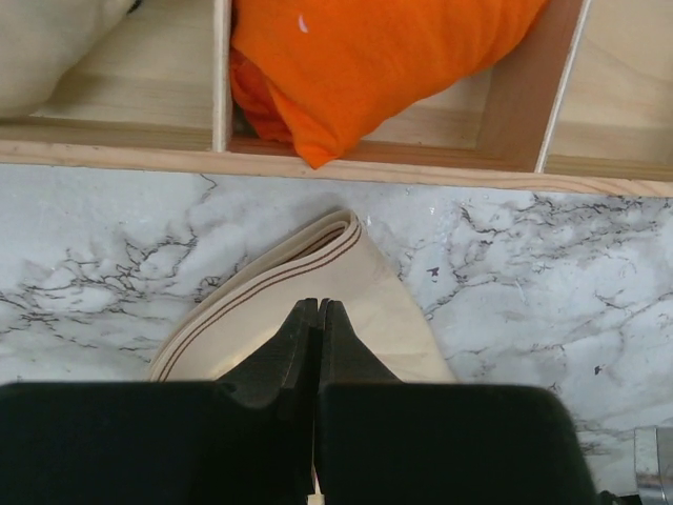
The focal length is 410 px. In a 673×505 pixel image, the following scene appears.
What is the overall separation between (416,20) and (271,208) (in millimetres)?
99

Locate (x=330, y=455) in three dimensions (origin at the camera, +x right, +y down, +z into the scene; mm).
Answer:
(-1, 15, 31)

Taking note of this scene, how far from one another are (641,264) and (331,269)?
19.2 centimetres

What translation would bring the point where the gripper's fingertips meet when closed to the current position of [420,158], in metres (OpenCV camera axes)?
(0.036, -0.055, 0.003)

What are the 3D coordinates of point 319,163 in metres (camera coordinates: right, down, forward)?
(-0.007, -0.029, 0.129)

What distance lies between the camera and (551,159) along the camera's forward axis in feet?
0.600

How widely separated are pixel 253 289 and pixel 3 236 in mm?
106

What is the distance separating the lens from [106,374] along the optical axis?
0.679ft

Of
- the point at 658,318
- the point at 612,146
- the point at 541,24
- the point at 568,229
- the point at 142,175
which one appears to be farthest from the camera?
the point at 658,318

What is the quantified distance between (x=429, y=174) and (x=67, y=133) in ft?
0.396

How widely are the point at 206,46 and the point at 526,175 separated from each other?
0.126 m

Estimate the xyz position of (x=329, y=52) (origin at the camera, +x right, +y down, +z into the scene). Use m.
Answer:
(-0.003, -0.057, 0.113)

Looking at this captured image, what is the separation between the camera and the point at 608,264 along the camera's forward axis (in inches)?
9.34

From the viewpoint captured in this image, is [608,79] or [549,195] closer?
[608,79]

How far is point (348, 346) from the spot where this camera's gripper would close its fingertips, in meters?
0.053

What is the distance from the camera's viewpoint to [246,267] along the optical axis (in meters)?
0.194

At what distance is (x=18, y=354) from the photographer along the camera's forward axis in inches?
7.61

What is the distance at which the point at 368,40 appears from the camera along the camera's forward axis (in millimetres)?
114

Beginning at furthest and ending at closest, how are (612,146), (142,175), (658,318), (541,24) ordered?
(658,318), (612,146), (142,175), (541,24)

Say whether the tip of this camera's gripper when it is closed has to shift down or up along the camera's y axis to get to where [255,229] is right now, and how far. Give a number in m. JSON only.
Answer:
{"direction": "up", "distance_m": 0.031}

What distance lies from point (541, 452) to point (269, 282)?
0.160m

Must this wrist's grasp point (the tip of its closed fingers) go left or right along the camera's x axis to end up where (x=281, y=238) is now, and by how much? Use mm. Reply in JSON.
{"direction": "left", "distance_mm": 21}

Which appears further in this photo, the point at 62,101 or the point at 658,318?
the point at 658,318

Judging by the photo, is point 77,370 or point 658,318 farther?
point 658,318

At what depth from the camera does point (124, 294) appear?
0.625 ft

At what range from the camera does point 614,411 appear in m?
0.298

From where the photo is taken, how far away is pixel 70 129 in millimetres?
141
